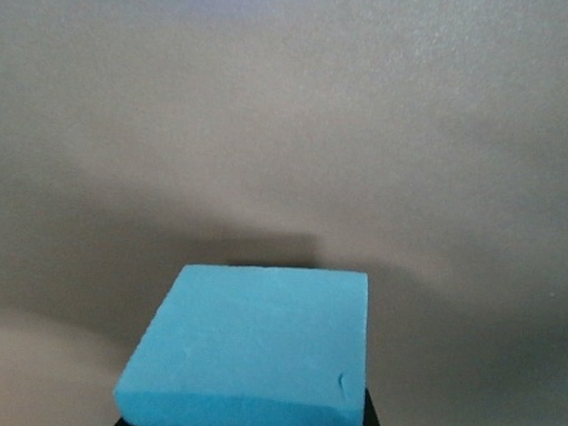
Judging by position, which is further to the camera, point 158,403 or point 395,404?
point 395,404

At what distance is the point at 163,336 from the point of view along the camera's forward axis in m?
0.137

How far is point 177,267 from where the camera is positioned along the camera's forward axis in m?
0.190

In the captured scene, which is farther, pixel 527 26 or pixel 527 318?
pixel 527 318

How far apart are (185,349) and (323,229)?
75 mm

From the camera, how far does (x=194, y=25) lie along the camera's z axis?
0.159 m

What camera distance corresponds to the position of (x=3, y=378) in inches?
8.13

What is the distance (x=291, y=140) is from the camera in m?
0.173

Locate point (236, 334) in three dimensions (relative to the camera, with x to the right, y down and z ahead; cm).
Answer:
(-1.3, 3.4, 13.7)

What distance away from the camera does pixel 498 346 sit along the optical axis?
0.211 metres

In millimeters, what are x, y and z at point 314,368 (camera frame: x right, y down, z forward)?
(8, 39, 125)

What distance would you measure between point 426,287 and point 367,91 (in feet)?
0.267

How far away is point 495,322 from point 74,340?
0.174 m

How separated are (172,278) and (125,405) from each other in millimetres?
74

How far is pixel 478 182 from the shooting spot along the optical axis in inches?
7.17

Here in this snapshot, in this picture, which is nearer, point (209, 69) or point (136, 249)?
point (209, 69)

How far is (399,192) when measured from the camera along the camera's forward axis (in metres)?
0.182

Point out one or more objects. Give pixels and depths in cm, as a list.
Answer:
- cyan block [252,399]: 11.7 cm
